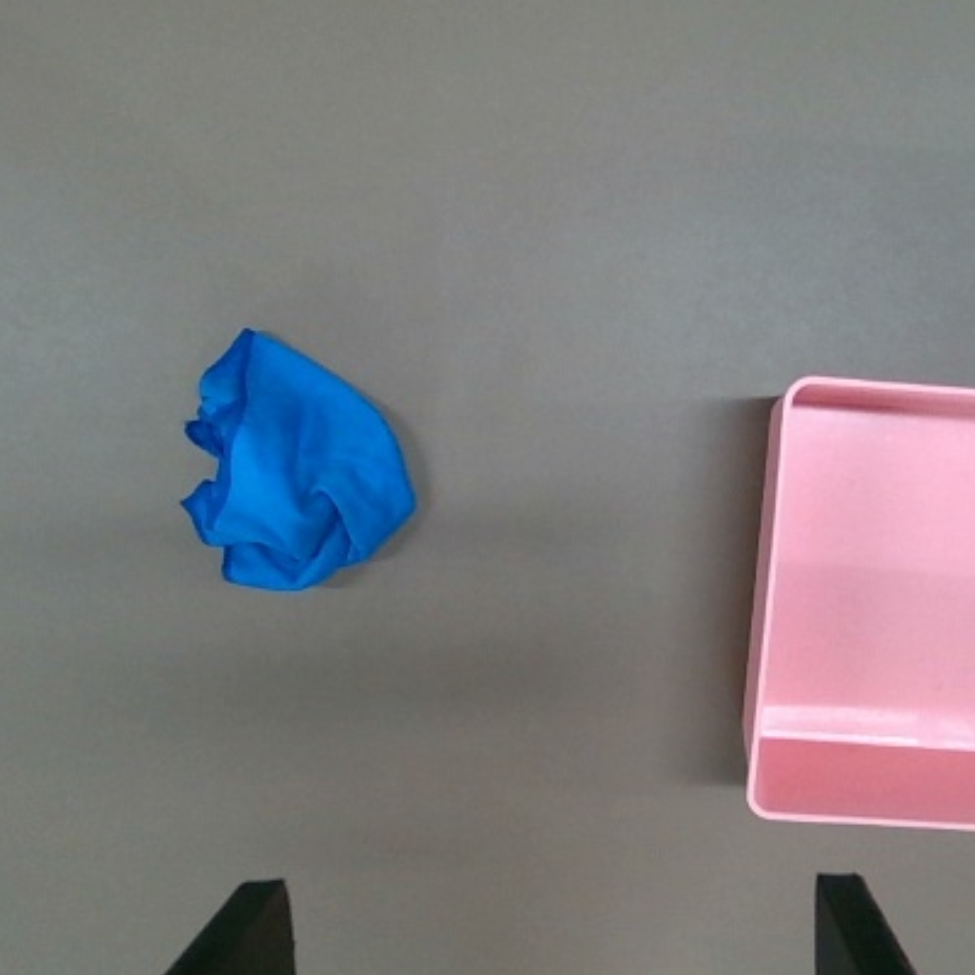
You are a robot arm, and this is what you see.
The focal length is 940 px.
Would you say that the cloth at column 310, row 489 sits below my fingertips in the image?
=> no
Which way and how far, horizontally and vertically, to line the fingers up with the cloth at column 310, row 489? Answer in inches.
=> left by 6.4, up by 2.1
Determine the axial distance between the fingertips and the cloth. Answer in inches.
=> 15.5
